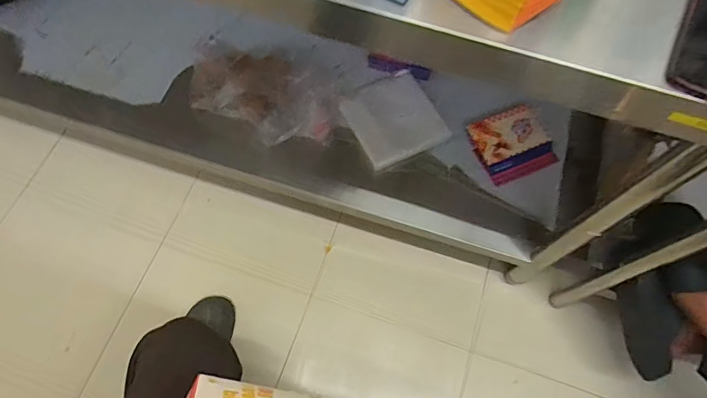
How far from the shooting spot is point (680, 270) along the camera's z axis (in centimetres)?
92.1

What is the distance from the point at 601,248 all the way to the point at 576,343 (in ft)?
1.03

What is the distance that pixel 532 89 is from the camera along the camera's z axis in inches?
39.55

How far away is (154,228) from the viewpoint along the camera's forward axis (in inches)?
51.68

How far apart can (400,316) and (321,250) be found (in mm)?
250

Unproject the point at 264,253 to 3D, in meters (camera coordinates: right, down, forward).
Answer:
(-0.228, 0.138, 1.182)

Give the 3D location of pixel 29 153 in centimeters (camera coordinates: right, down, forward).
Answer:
(-85.2, -12.0, 121.6)

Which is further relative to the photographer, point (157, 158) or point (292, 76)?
point (157, 158)

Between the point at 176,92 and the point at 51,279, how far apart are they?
608 millimetres

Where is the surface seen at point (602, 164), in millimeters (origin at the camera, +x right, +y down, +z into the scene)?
(572, -79, 1066)

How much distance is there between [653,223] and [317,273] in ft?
2.37

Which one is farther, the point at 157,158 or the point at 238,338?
the point at 157,158

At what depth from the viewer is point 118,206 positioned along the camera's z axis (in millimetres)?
1273

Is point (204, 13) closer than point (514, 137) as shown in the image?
No

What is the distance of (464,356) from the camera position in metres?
1.07

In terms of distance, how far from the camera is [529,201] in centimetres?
106.8

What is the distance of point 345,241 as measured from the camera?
46.02 inches

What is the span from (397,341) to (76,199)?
93.2 centimetres

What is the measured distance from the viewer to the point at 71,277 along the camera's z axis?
1.25m

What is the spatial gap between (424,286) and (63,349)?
0.98m

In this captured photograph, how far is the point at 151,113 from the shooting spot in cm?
117.6
